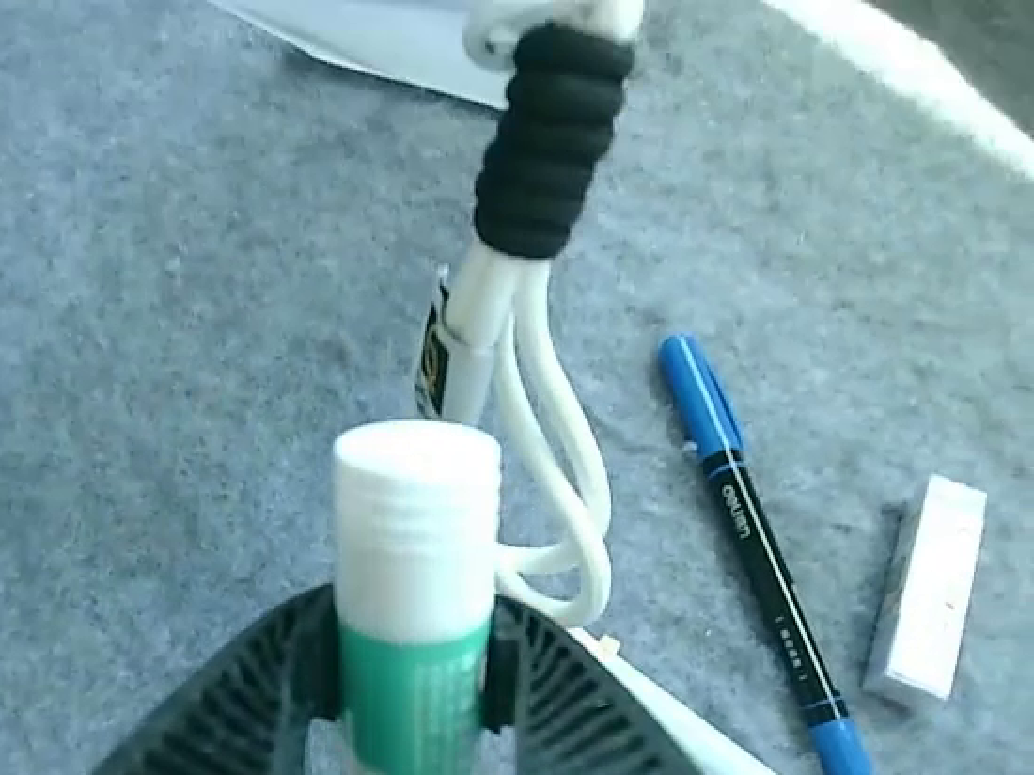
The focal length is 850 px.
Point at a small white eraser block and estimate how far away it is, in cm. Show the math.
Pixel: (925, 585)
Edge pixels: (903, 704), (951, 481)
Size in pixels = sqrt((951 - 903)**2 + (704 - 481)**2) = 228 px
Physical size ~ 6.1 cm
Depth = focal length * physical size / size in pixels = 850 * 6.1 / 228 = 22.7 cm
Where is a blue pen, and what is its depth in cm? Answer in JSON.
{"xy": [762, 582], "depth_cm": 22.2}
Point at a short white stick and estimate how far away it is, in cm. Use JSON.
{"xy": [717, 753], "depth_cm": 20.0}
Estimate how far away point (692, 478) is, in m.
0.24
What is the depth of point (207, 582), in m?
0.23
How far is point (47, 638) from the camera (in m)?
0.22
